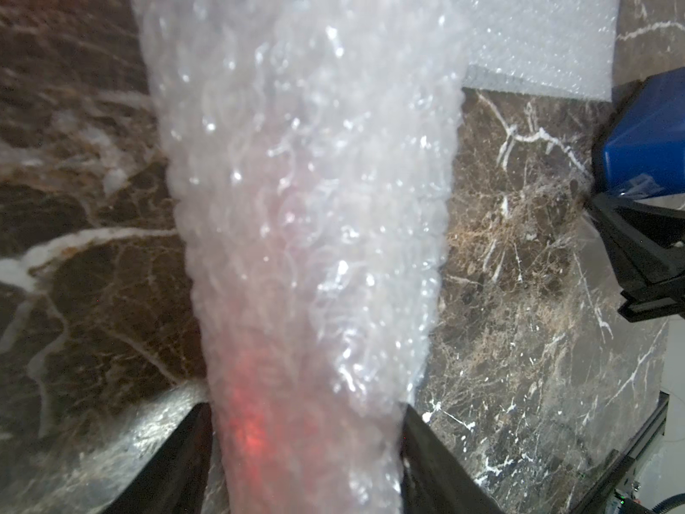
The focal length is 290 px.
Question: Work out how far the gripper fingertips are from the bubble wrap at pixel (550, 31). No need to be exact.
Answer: Something like 29cm.

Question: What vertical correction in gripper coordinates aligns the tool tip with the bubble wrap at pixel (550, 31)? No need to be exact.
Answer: You'd move 13cm up.

